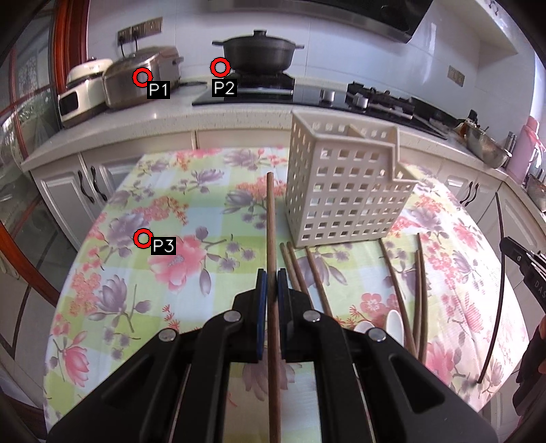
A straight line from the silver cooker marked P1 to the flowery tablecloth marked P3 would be 57.0 centimetres long.
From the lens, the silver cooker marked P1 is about 44.6 centimetres away.
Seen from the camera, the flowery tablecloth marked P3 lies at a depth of 25.8 centimetres.
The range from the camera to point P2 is 74.9 centimetres.
